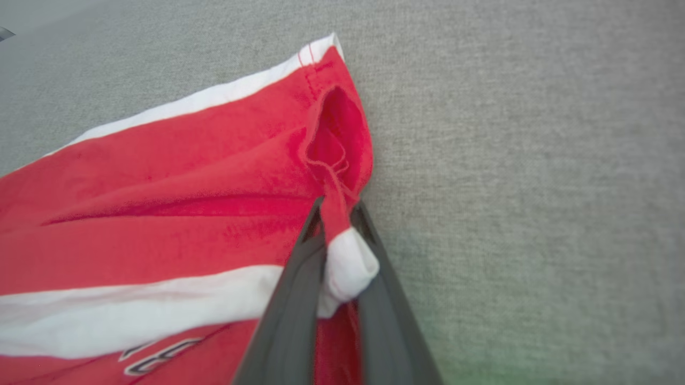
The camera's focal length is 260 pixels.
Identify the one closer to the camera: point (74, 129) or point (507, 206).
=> point (507, 206)
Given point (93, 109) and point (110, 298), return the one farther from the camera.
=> point (93, 109)
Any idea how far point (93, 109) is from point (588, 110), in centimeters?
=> about 25.3 cm
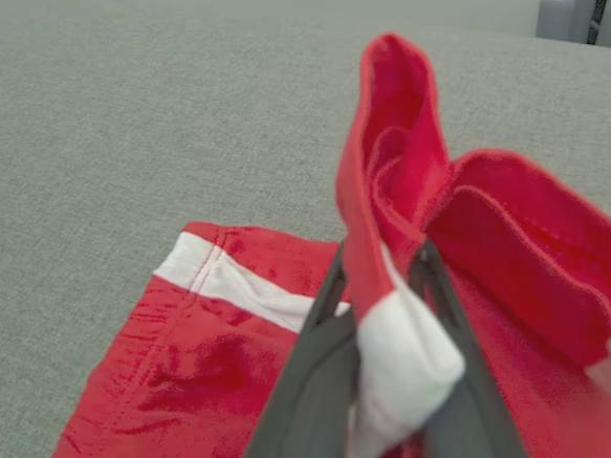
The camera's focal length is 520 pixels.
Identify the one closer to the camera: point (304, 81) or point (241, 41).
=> point (304, 81)
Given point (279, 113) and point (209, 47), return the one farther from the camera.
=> point (209, 47)
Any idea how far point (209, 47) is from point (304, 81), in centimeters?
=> about 9.5 cm
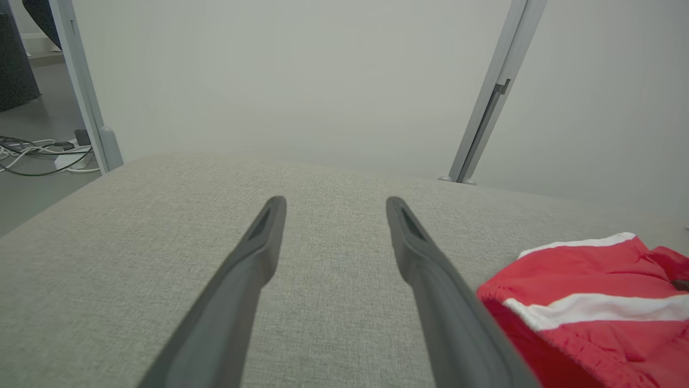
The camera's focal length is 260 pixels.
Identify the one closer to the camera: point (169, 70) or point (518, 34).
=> point (518, 34)
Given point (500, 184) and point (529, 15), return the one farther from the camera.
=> point (500, 184)
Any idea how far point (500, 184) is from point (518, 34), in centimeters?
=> about 37.3 cm
